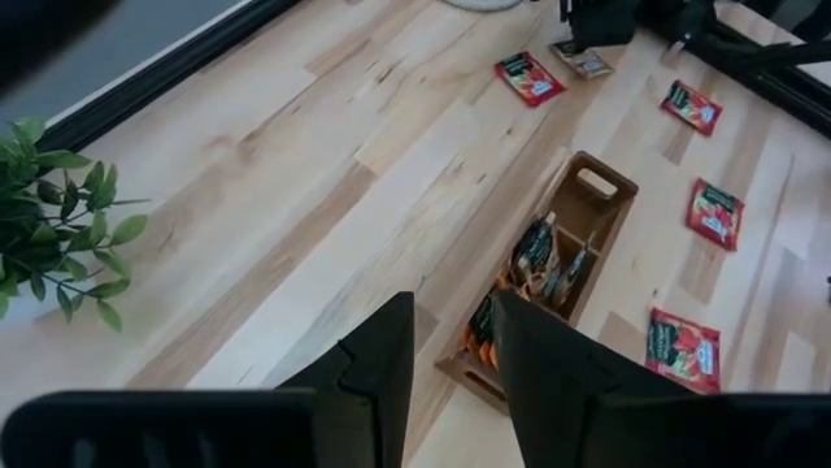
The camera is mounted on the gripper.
Query: With respect to the red sachet @ (682, 343), does a rightward slide of the gripper in the camera image move it toward it or away from it? Return JSON.
Result: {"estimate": "toward it"}
Query: If the left and right halves of the photo were swapped, would the red sachet @ (682, 343) end up in the left half? Return JSON.
Result: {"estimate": "yes"}
